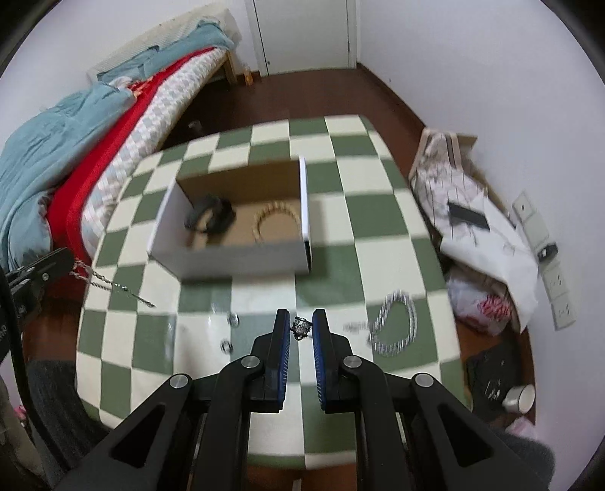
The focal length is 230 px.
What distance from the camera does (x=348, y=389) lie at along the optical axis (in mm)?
63

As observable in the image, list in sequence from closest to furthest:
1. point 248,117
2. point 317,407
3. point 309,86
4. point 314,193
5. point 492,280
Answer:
point 317,407
point 314,193
point 492,280
point 248,117
point 309,86

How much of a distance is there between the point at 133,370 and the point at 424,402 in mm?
330

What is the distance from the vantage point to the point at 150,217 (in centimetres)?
34.8

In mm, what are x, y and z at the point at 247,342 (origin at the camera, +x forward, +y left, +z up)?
(233, 59, -105)

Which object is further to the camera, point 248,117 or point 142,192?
point 248,117

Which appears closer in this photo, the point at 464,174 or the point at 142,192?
the point at 142,192

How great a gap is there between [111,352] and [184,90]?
105.9 centimetres

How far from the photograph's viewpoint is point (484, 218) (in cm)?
56.9

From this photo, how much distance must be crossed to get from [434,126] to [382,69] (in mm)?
807

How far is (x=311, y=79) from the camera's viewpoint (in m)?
1.65

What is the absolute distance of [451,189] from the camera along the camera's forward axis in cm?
63.1

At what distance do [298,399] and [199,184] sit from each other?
0.29 meters

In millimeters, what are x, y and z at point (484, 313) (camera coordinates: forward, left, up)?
(479, -500, -179)

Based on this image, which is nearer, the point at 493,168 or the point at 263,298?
the point at 263,298

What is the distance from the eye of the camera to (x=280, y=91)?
60.90 inches

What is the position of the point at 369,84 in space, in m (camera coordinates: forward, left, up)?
(1.534, -0.546, 1.324)

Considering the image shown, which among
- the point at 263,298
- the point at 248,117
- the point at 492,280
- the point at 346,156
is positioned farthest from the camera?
the point at 248,117

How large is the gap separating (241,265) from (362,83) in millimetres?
1957

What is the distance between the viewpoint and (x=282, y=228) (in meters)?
0.30

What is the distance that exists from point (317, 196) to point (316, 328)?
254 mm

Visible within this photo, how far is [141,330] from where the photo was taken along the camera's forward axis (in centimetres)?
24.5

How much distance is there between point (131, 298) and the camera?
0.27 metres
